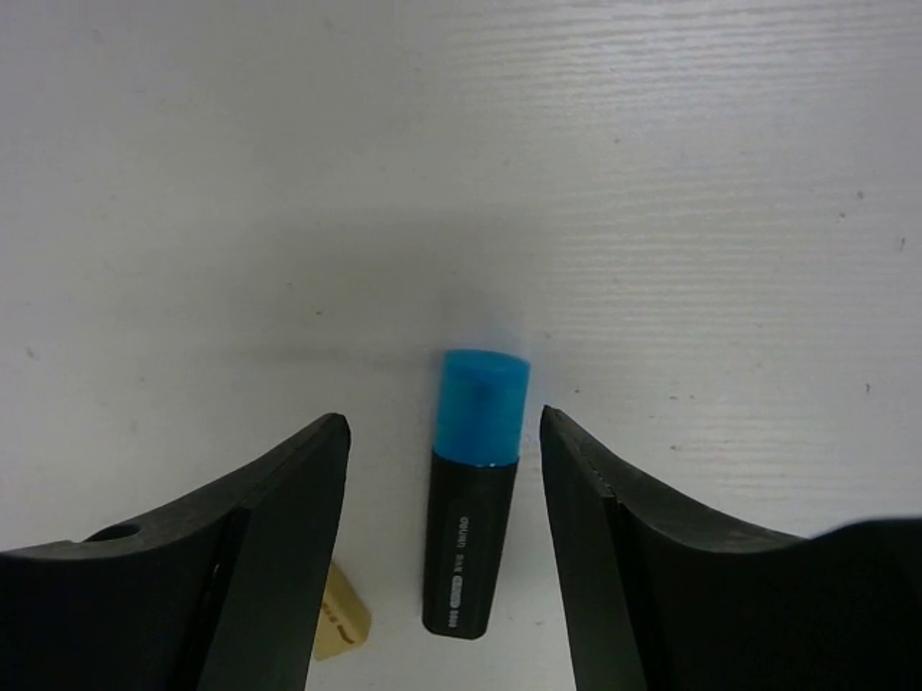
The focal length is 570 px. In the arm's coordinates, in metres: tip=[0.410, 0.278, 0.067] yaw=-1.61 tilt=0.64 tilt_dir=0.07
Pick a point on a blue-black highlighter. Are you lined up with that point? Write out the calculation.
Blue-black highlighter: at (484, 382)
Spot straight below the gripper: (451, 399)
Offset right in the picture ≈ 0.010 m
Offset up in the picture ≈ 0.005 m
Picture right, in the arm's axes = (cos(yaw), sin(yaw)) = (cos(-1.61), sin(-1.61)) = (-0.039, -0.999)
Picture up, in the arm's axes = (-sin(yaw), cos(yaw)) = (0.999, -0.039)
Move = offset right × picture right + offset up × picture up = 0.010 × (-0.039, -0.999) + 0.005 × (0.999, -0.039) = (0.005, -0.010) m
New position = tip + move = (0.410, 0.278) + (0.005, -0.010) = (0.415, 0.268) m
Length of the move = √(0.005² + (-0.010)²) = 0.011 m
Lined up (within 0.02 m)? 0.011 < 0.02, so yes
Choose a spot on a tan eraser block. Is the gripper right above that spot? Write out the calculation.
Tan eraser block: at (343, 622)
Spot straight below the gripper: (451, 399)
Offset right in the picture ≈ -0.041 m
Offset up in the picture ≈ -0.087 m
Picture right, in the arm's axes = (cos(yaw), sin(yaw)) = (cos(-1.61), sin(-1.61)) = (-0.039, -0.999)
Picture up, in the arm's axes = (-sin(yaw), cos(yaw)) = (0.999, -0.039)
Move = offset right × picture right + offset up × picture up = -0.041 × (-0.039, -0.999) + (-0.087) × (0.999, -0.039) = (-0.085, 0.044) m
New position = tip + move = (0.410, 0.278) + (-0.085, 0.044) = (0.325, 0.322) m
Length of the move = √((-0.085)² + 0.044²) = 0.096 m
Lined up (within 0.02 m)? 0.096 ≥ 0.02, so no
